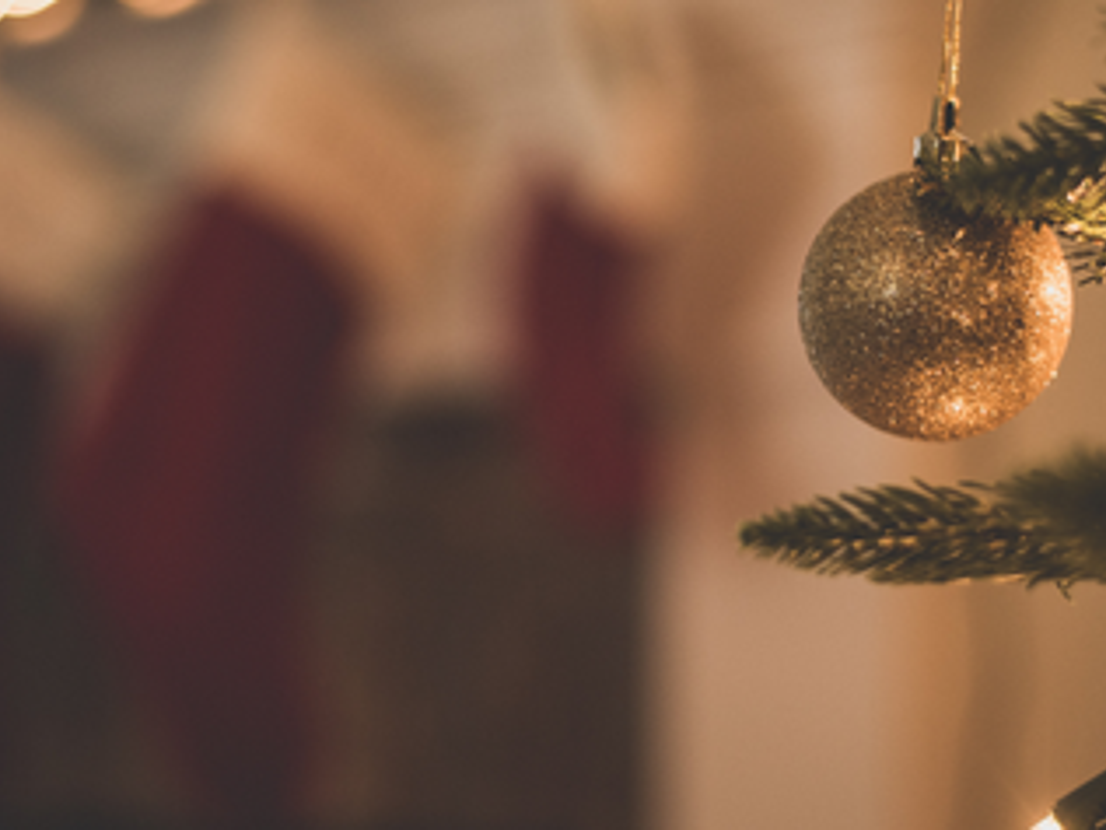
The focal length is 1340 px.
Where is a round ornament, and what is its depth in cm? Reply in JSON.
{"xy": [932, 313], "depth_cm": 25.7}
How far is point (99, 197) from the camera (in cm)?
111.8
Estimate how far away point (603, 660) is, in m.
0.876
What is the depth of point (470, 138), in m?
0.982
